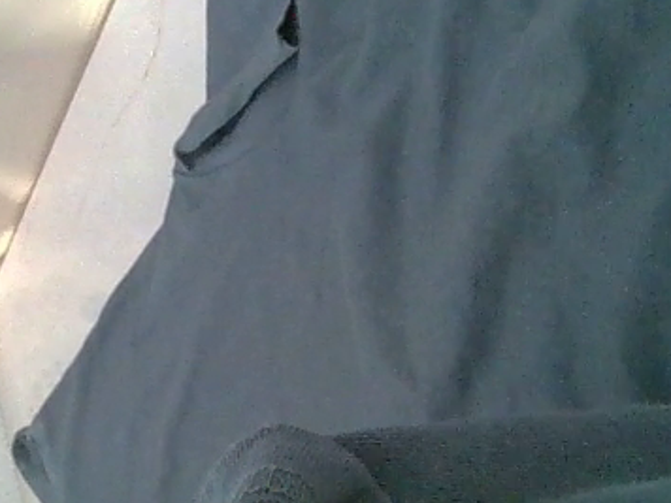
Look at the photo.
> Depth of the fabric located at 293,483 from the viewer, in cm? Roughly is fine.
Roughly 10 cm.
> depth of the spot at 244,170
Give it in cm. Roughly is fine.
Roughly 40 cm.
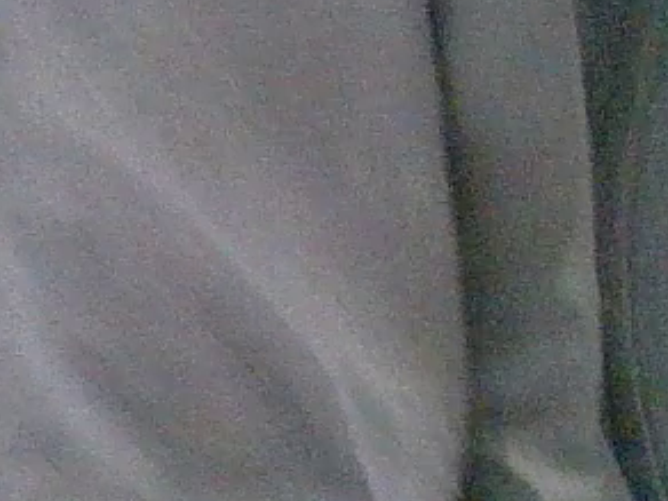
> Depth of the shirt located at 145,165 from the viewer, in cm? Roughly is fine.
Roughly 16 cm.
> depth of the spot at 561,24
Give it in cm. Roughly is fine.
Roughly 13 cm.
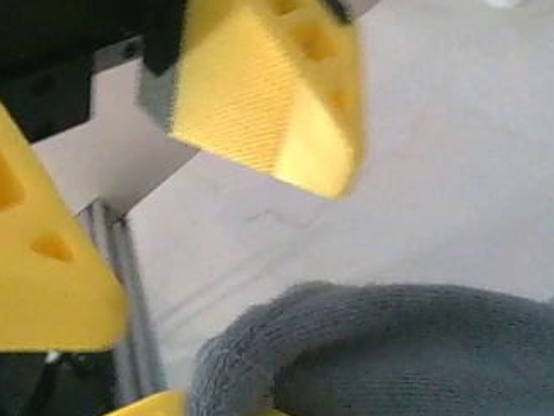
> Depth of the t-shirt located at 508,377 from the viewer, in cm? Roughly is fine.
Roughly 11 cm.
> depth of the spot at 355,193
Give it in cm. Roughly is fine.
Roughly 52 cm.
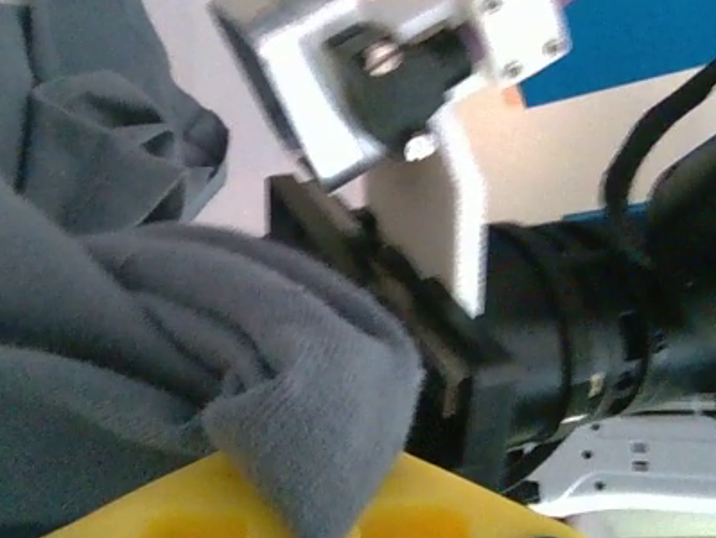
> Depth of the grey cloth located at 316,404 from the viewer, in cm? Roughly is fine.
Roughly 8 cm.
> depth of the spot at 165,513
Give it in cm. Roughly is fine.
Roughly 7 cm.
